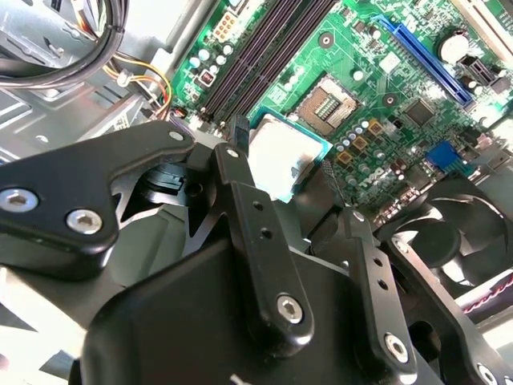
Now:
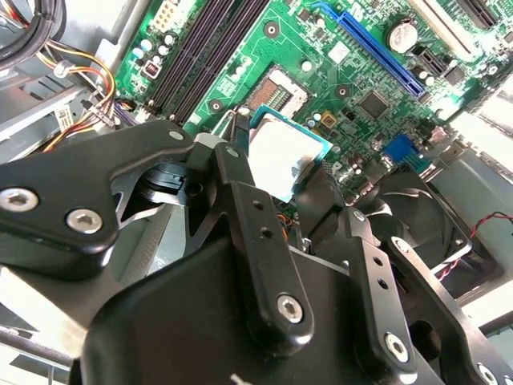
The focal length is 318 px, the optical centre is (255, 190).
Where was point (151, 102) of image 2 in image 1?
[202, 109]
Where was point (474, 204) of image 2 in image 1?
out of view
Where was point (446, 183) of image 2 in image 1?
[495, 189]
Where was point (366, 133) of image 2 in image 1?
[410, 140]
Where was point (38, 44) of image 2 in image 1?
[109, 55]
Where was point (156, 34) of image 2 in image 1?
[213, 44]
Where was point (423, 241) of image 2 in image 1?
[482, 247]
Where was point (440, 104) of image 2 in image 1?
[484, 112]
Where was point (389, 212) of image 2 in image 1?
[439, 218]
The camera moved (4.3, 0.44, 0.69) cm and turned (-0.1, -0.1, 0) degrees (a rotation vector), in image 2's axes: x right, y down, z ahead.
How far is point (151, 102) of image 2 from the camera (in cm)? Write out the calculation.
Match in image 1: (202, 109)
Lens distortion: small
Corrected for the turn = (202, 109) rotated by (0.1, 0.1, 0) degrees = (203, 108)
Disparity in x = 203 - 151 = 52 px
Pixels from centre = 203 - 255 = -52 px
Depth = (focal length * move right - pixels from centre * move ahead) / disparity = (318 * 4.3 - (-52) * 0.69) / 52 = (1367.4 - (-35.88)) / 52 = 1403.28 / 52 = 27.0 cm
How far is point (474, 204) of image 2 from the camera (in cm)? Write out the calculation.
Match in image 1: out of view, so can't triangulate
Depth ~ 20.6 cm
